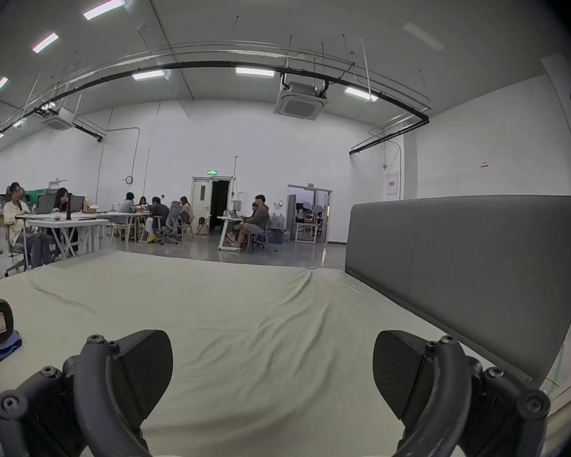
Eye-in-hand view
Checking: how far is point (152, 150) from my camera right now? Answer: 624.6 centimeters
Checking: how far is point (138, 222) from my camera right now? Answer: 433.4 centimeters
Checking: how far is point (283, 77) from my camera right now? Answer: 339.7 centimeters
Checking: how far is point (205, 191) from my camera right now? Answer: 687.3 centimeters
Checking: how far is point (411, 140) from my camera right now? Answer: 683.3 centimeters
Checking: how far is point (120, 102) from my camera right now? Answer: 544.4 centimeters
